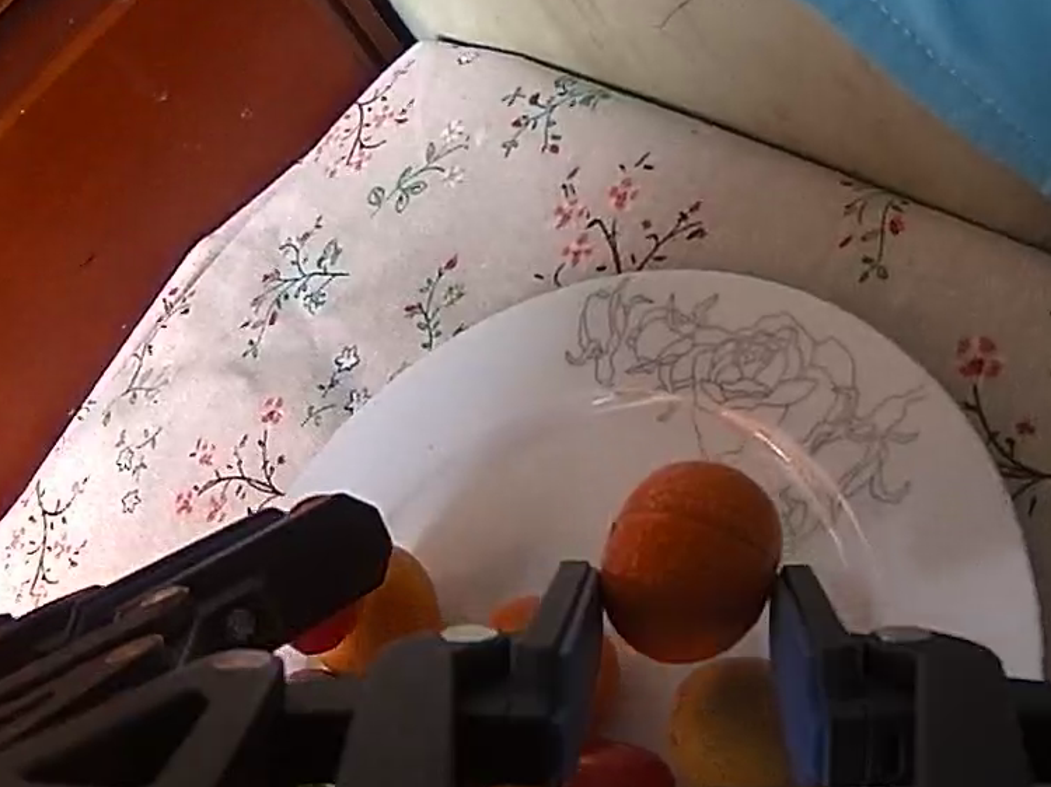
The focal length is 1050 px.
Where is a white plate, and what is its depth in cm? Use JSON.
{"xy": [502, 454], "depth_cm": 25.6}
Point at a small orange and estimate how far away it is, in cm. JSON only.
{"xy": [690, 562], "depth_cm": 13.6}
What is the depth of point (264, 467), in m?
0.303
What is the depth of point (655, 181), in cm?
28.6
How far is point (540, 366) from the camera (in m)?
0.260
